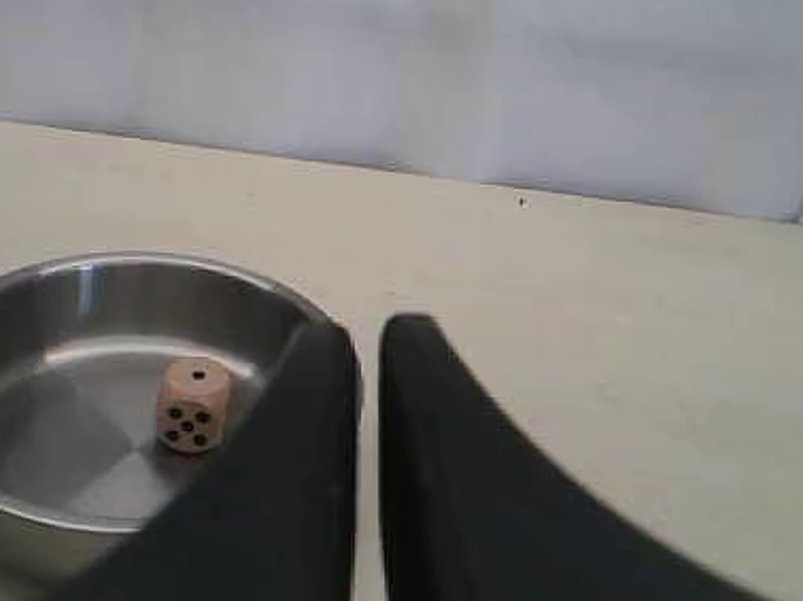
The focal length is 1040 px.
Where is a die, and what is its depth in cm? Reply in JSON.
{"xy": [194, 402], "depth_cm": 42.6}
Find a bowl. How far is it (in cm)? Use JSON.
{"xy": [7, 523], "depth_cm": 34.1}
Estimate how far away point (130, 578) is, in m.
0.065
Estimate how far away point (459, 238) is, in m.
0.649
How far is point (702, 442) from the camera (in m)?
0.491
